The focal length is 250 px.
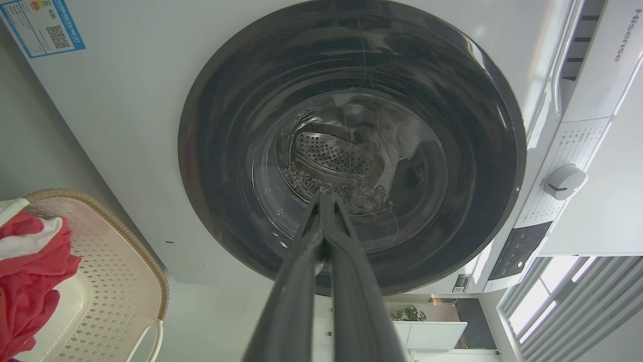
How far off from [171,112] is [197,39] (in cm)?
11.2

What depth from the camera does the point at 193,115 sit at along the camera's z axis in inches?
12.44

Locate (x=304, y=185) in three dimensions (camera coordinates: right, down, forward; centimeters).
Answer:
(-3.3, -1.4, 44.9)

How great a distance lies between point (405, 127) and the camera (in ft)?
1.127

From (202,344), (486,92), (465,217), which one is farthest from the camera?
(202,344)

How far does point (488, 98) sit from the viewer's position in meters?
0.262

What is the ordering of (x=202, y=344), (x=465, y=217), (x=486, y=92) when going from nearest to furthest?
1. (x=486, y=92)
2. (x=465, y=217)
3. (x=202, y=344)

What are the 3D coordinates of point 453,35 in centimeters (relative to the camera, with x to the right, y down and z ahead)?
(13.3, -16.0, 24.4)

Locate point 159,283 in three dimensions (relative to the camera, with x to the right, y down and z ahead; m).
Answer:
(-0.288, 0.159, 0.428)

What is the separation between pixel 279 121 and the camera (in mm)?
351

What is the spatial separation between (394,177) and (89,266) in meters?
0.539

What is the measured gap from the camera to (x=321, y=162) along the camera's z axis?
421 mm

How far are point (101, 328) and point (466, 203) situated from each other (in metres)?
0.631

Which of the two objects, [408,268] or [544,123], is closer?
[544,123]

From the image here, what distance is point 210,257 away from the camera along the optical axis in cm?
52.8

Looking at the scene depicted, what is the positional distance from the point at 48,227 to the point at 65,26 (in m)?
0.269

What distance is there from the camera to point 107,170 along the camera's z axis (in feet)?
1.415

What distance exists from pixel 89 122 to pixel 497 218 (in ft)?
2.088

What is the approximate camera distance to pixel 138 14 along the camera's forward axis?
287 mm

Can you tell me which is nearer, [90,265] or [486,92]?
[486,92]

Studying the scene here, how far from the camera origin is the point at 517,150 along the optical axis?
281 mm

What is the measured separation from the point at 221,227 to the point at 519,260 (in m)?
0.544

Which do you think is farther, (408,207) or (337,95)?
(408,207)
